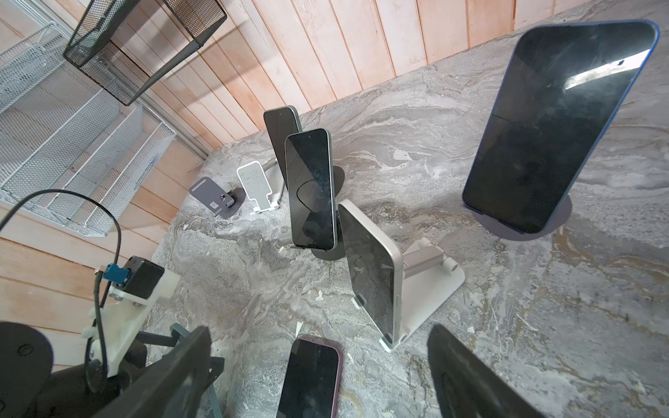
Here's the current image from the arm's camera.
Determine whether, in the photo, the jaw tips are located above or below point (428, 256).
In the photo, the jaw tips are below point (428, 256).
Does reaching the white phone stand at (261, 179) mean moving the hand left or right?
Compared with the jaws, the white phone stand at (261, 179) is off to the left.
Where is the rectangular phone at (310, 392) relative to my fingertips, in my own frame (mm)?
Along the gripper's own axes, the rectangular phone at (310, 392) is offset from the fingertips by 7 mm left, 210 mm down and 85 mm forward.
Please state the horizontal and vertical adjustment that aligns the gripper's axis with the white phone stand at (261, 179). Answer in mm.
The in-plane displacement from the gripper axis to the white phone stand at (261, 179) amounts to 108 mm left and 80 mm down.
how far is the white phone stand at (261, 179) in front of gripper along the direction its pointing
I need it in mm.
Along where the gripper points, the separation between its tips and the white phone stand at (261, 179) is 377 mm.
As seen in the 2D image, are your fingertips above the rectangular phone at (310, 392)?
Yes.
